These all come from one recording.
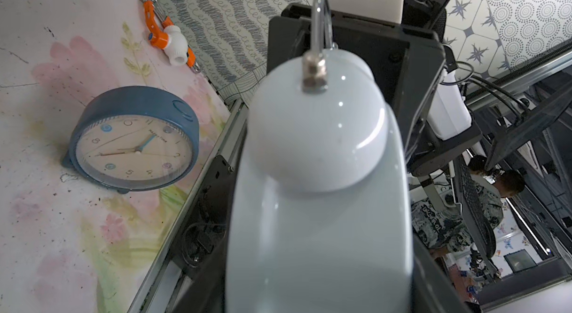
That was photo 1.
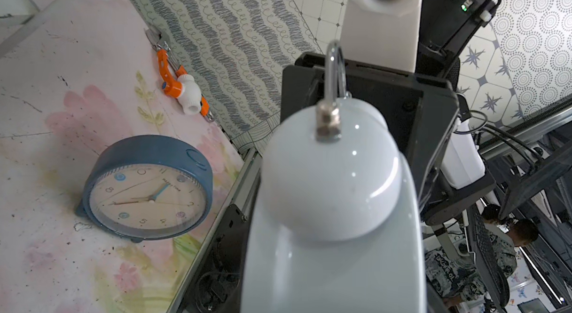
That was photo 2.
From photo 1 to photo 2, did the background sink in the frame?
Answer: Yes.
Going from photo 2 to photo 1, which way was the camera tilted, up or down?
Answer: Down.
